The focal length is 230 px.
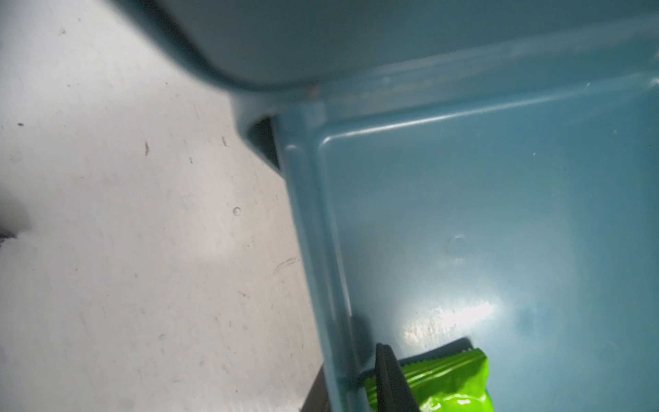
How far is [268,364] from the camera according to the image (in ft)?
0.343

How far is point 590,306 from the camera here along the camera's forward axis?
10.7cm

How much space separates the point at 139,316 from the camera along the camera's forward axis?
0.103 meters

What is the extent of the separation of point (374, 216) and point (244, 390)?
0.309 feet

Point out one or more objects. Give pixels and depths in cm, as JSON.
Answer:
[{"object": "packet", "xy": [446, 385], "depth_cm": 10.1}]

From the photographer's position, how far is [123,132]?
0.106 meters

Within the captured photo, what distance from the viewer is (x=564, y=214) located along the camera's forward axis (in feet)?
0.343

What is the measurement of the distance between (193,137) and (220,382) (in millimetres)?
106

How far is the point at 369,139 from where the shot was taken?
98 millimetres

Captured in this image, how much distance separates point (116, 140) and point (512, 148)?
0.180 m

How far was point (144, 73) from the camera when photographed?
0.107m

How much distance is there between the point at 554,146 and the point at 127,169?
194 millimetres

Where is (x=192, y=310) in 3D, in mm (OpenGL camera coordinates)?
(-66, -42, -104)

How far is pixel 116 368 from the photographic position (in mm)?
102

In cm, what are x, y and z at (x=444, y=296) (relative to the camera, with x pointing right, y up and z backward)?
(4.9, -3.7, -10.7)
